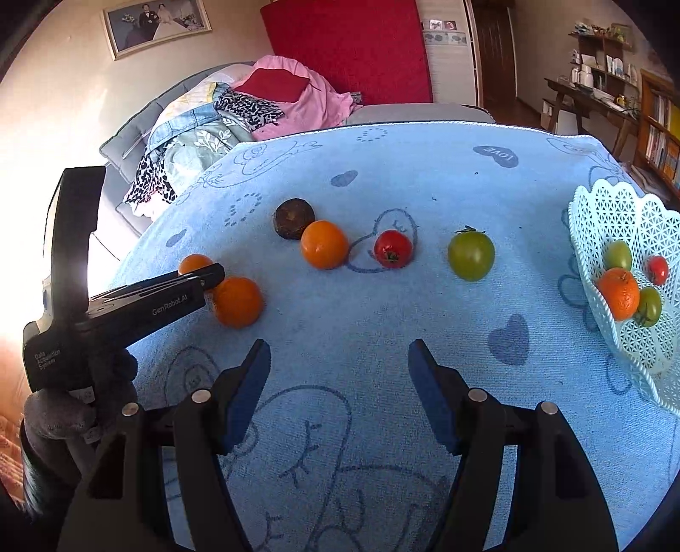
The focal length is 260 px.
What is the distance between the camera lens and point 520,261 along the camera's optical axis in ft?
0.557

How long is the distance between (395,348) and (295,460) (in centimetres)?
9.1

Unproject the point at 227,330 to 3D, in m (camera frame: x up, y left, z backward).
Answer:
(-0.041, 0.086, -0.191)

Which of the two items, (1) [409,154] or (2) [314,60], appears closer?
(1) [409,154]

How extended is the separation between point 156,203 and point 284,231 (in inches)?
48.04

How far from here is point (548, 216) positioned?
189 millimetres

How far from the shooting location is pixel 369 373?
14.9cm

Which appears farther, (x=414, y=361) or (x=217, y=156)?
(x=217, y=156)

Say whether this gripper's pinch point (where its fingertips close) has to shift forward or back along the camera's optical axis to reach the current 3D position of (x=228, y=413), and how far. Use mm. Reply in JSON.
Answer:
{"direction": "back", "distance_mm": 61}

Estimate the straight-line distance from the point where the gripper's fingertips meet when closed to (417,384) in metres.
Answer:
0.045

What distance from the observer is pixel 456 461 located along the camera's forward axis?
10.2 centimetres

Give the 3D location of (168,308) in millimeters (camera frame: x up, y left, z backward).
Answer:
(-17, 95, -125)

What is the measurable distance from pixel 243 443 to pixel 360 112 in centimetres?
217.2

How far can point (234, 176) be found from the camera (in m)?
0.385

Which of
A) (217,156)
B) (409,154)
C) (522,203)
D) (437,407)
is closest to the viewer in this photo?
(437,407)

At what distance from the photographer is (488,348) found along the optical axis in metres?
0.138

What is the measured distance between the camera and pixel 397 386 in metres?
0.140

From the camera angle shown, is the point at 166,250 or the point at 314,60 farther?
the point at 314,60

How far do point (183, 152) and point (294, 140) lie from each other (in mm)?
695

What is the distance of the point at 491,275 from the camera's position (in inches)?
6.69

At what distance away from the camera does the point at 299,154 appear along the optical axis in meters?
0.382

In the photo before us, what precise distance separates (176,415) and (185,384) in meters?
0.129

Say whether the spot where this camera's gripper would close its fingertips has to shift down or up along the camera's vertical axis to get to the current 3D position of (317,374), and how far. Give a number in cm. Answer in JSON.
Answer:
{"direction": "down", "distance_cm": 2.3}

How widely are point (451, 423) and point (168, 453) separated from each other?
0.610 ft

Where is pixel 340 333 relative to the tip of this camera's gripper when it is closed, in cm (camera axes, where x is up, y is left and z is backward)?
(0.0, -0.1, -4.2)

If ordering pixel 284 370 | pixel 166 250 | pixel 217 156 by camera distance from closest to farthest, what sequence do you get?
pixel 284 370 → pixel 166 250 → pixel 217 156

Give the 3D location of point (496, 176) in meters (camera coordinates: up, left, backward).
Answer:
(0.119, -0.185, -0.246)
